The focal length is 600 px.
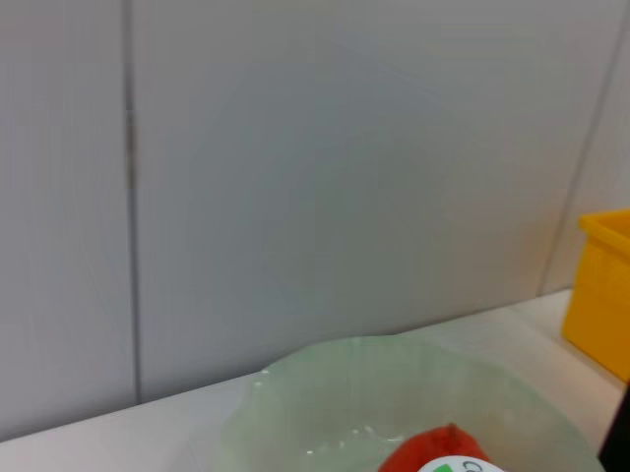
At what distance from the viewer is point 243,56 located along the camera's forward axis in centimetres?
34.9

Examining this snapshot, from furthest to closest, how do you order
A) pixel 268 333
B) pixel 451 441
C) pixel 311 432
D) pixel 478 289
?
pixel 478 289 → pixel 268 333 → pixel 311 432 → pixel 451 441

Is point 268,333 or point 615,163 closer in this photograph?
point 268,333

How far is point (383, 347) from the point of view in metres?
0.419

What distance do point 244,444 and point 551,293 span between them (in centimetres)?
38.7

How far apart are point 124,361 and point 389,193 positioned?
22.4cm

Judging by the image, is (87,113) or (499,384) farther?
(499,384)

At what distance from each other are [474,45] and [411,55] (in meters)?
0.054

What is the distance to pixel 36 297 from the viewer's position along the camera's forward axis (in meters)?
0.355

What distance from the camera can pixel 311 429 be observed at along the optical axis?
0.398m

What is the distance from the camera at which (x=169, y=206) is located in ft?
1.211

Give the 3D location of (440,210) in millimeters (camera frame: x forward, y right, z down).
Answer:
(489, 107, -23)

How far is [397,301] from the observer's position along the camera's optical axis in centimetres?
51.6

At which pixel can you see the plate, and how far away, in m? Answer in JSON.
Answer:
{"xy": [374, 384], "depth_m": 0.417}

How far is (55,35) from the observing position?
0.299 metres

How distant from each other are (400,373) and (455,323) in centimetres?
13.6

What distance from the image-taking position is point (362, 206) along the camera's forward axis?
1.464ft

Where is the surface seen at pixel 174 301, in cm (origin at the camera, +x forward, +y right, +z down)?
(40.4, -9.0, 4.2)
